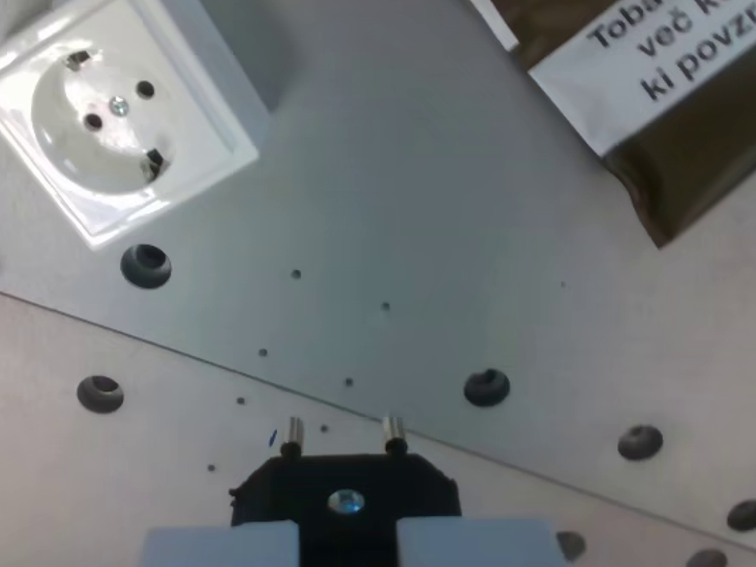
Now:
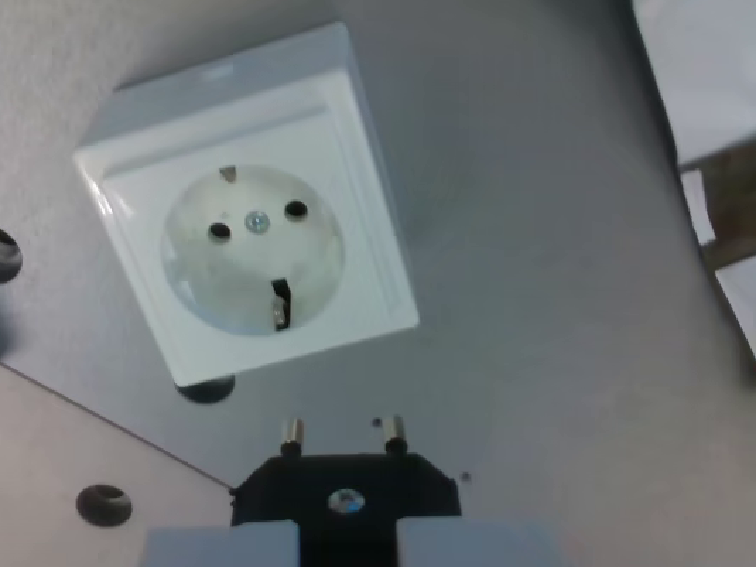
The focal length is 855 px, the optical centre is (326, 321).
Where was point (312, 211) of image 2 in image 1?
[156, 86]
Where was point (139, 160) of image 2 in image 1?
[2, 68]
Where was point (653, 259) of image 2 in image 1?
[476, 75]
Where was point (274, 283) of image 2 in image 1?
[148, 154]
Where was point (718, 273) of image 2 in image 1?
[531, 72]
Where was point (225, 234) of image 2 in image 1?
[98, 122]
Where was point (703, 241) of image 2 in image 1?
[508, 47]
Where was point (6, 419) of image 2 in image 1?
[2, 334]
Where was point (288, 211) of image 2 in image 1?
[140, 92]
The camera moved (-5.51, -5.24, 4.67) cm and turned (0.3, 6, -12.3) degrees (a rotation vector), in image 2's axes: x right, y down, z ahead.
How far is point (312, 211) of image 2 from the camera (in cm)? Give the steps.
Same point in image 1: (156, 86)
Lens distortion: small
Without the rotation = (156, 86) rotated by (-0.3, -6, 12.3) degrees = (117, 44)
Disparity in x = 117 - 312 = -195 px
Pixels from centre = 117 - 326 = -209 px
Depth = (focal length * move right - pixels from centre * move ahead) / disparity = (855 * (-5.51) - (-209) * 4.67) / (-195) = (-4711.05 - (-976.03)) / (-195) = -3735.02 / (-195) = 19.2 cm
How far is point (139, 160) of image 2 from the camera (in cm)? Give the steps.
Same point in image 1: (2, 68)
Lens distortion: small
Without the rotation = (2, 68) rotated by (-0.3, -6, 12.3) degrees = (-39, -14)
Disparity in x = -39 - 139 = -178 px
Pixels from centre = -39 - 326 = -365 px
Depth = (focal length * move right - pixels from centre * move ahead) / disparity = (855 * (-5.51) - (-365) * 4.67) / (-178) = (-4711.05 - (-1704.55)) / (-178) = -3006.5 / (-178) = 16.9 cm
